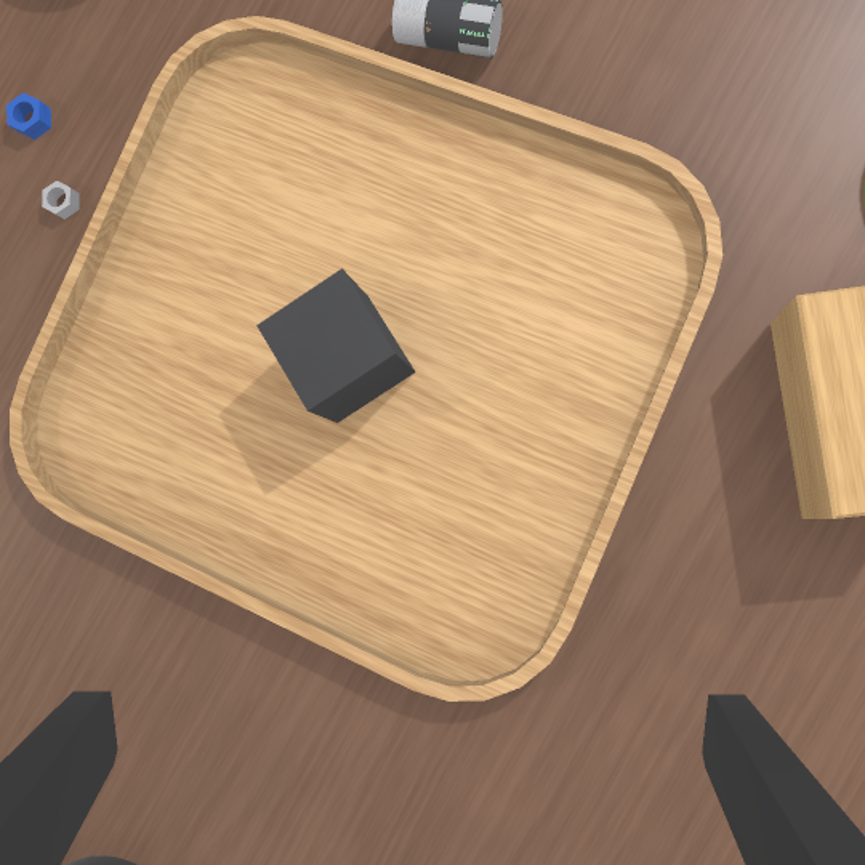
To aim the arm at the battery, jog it 0.7 cm to the right and 14.4 cm up.
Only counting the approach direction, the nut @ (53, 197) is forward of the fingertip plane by 37.4 cm.
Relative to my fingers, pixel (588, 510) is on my right.
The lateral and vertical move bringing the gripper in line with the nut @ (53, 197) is 20.6 cm to the left and 6.3 cm up.
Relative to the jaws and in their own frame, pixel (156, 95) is 14.5 cm to the left, 11.4 cm up and 37.1 cm forward.
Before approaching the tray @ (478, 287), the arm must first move 2.1 cm to the right and 2.1 cm up.
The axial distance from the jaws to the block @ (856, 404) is 22.7 cm.
